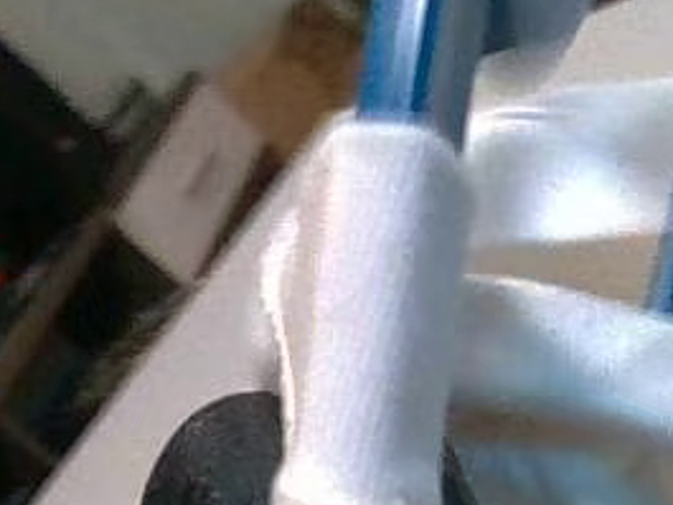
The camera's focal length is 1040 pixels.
### What's the distance from my viewpoint to pixel (450, 227)? Use a full sentence.
The distance between the lens and pixel (450, 227) is 6 cm.

### What's the distance from my viewpoint to pixel (448, 69)? Use a full sentence.
The distance between the lens and pixel (448, 69) is 6 cm.

### What's the distance from my viewpoint to pixel (544, 435)? Use a full sentence.
The distance between the lens and pixel (544, 435) is 11 cm.

### What's the distance from my viewpoint to pixel (559, 366)? Use a full sentence.
The distance between the lens and pixel (559, 366) is 11 cm.

### What's the distance from my viewpoint to pixel (222, 475)? Use a full sentence.
The distance between the lens and pixel (222, 475) is 7 cm.

### What's the distance from my viewpoint to pixel (412, 133)? Use a full sentence.
The distance between the lens and pixel (412, 133) is 6 cm.

